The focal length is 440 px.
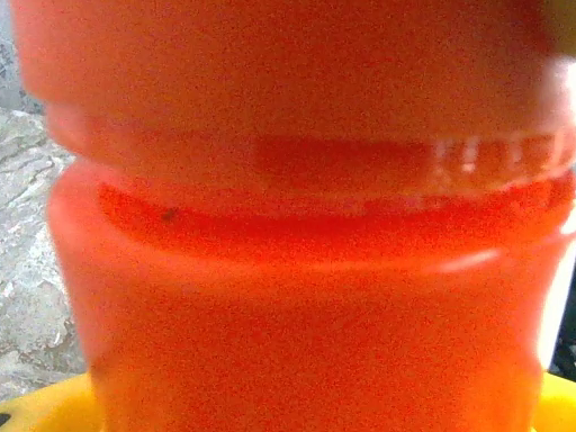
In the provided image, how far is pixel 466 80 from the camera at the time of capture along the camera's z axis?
44mm

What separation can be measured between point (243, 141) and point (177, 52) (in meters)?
0.011

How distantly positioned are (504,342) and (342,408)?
2.1 cm

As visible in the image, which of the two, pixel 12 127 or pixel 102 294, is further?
pixel 12 127

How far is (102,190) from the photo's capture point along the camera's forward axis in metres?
0.056

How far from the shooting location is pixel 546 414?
2.73 inches

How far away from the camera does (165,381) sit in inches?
2.08

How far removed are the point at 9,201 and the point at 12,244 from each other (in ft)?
0.206

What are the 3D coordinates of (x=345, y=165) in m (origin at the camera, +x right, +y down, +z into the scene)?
(0.006, -0.005, 0.047)

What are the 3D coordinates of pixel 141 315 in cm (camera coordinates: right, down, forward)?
(-1.6, 1.1, 5.1)

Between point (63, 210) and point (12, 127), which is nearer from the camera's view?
point (63, 210)

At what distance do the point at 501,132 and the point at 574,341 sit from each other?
40.1cm

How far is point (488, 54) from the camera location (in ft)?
0.142

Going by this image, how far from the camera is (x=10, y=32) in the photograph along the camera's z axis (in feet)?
1.862

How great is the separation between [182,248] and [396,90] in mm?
28

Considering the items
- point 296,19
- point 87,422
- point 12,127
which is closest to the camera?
point 296,19

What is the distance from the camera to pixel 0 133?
0.493 metres

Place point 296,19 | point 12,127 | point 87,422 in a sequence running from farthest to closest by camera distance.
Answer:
point 12,127, point 87,422, point 296,19

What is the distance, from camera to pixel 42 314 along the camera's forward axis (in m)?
0.303

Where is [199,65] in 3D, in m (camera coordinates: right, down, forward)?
(-0.009, -0.015, 0.043)

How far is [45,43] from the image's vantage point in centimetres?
4.8

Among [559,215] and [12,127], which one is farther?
[12,127]

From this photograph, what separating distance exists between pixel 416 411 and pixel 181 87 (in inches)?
1.77
